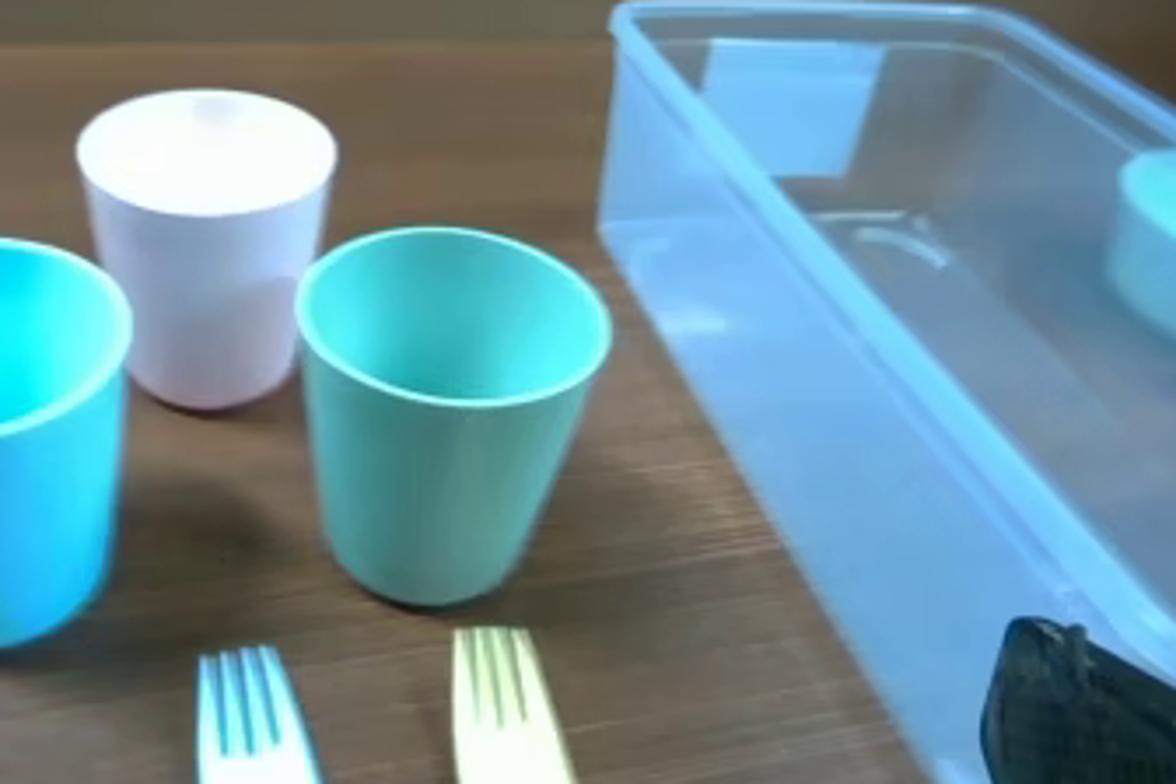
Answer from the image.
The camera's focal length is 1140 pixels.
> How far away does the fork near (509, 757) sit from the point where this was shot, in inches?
10.7 in.
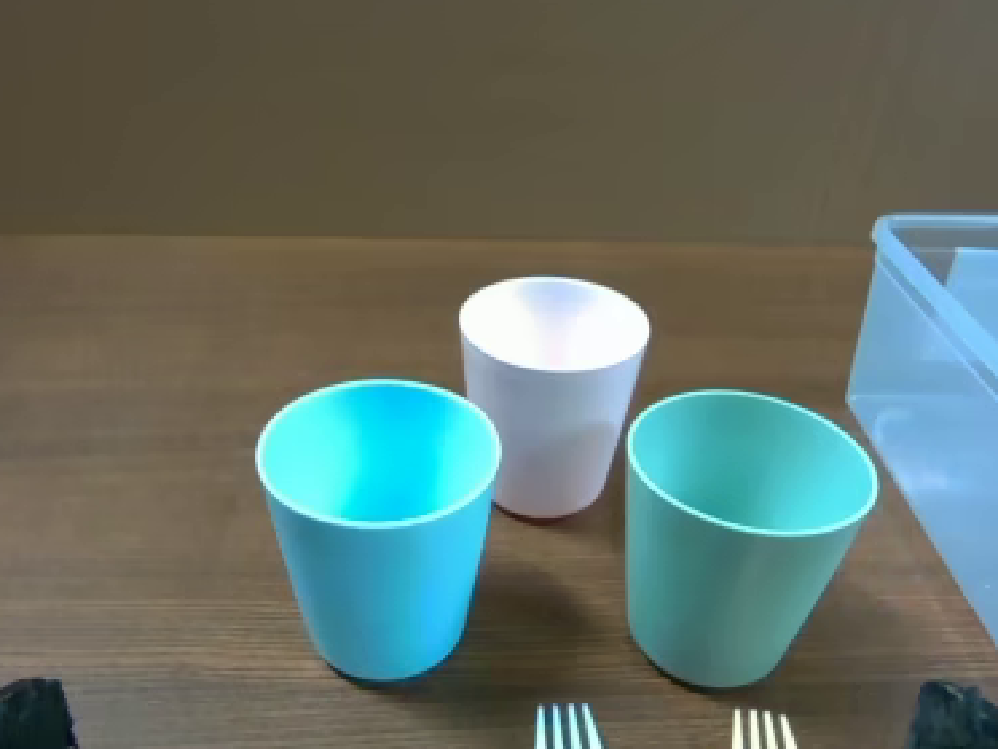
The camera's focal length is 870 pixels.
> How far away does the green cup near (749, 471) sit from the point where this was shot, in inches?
12.5 in.
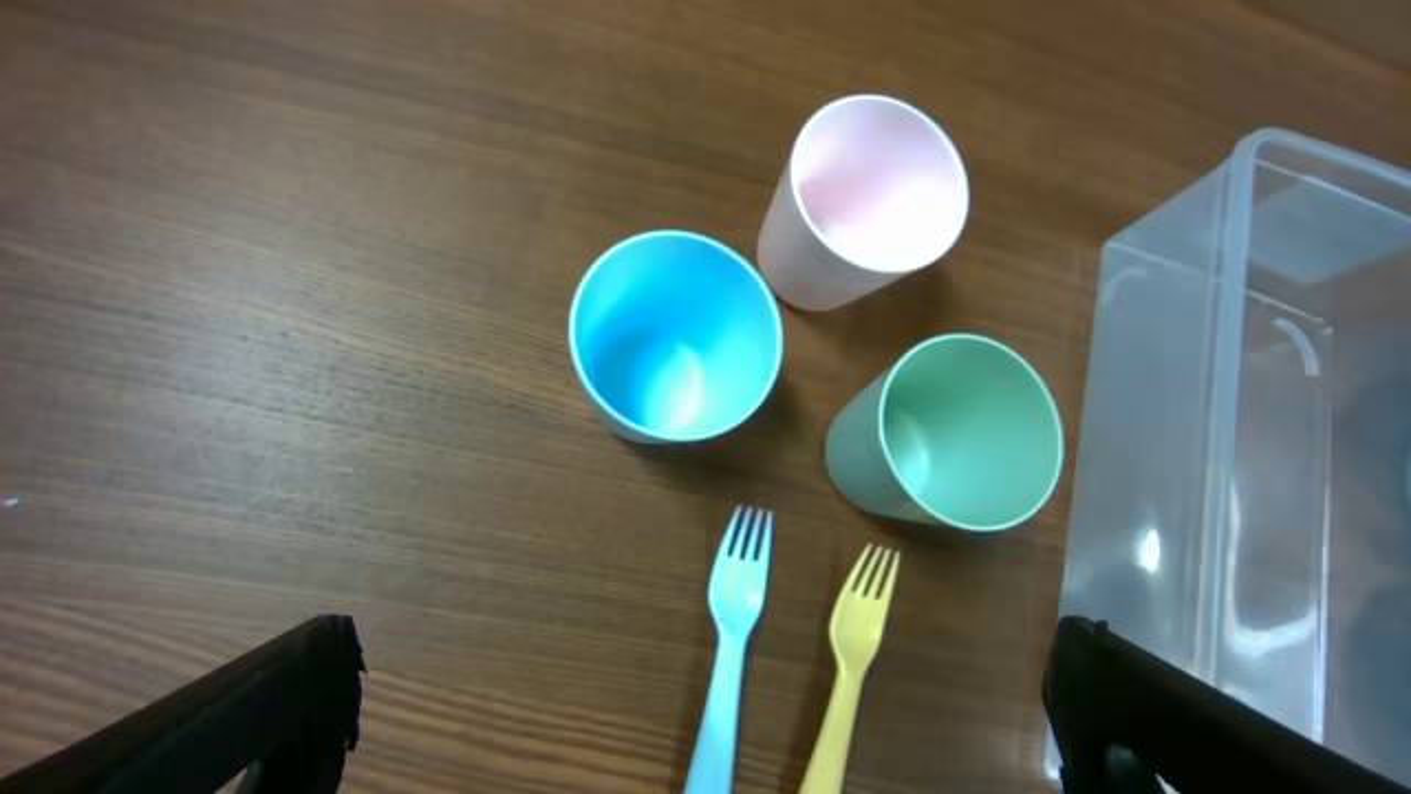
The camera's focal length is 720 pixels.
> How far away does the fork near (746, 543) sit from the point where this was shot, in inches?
12.9 in.
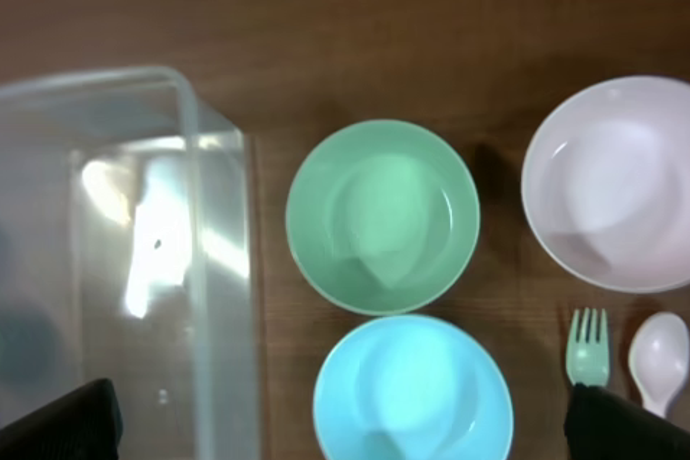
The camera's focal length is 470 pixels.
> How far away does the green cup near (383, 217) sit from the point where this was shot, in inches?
12.8 in.
